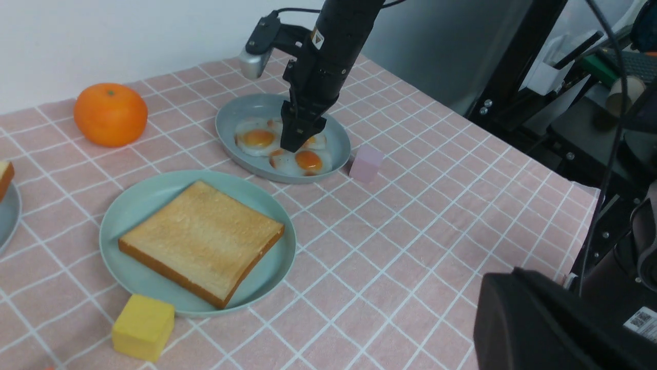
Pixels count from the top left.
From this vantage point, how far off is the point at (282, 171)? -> I'd say 617 millimeters.
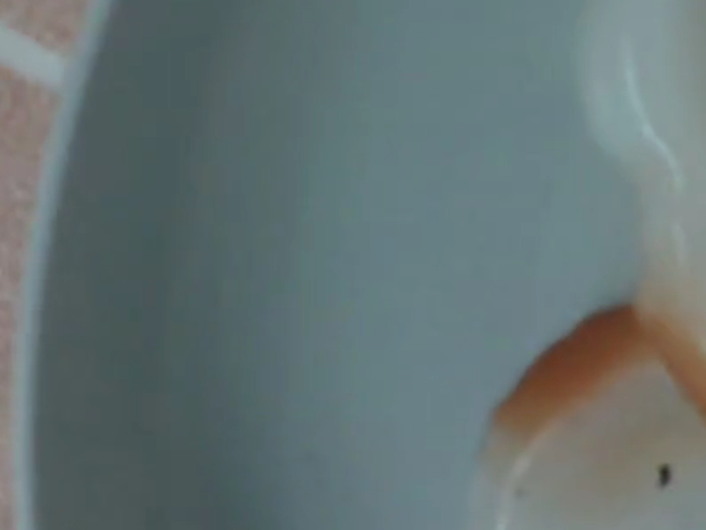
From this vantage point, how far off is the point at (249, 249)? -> I'd say 132 millimeters.
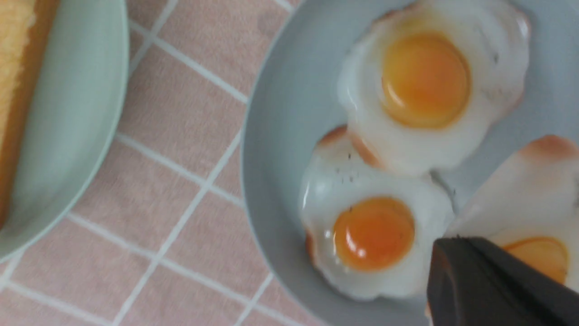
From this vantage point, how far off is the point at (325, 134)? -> I'd say 182 millimeters.
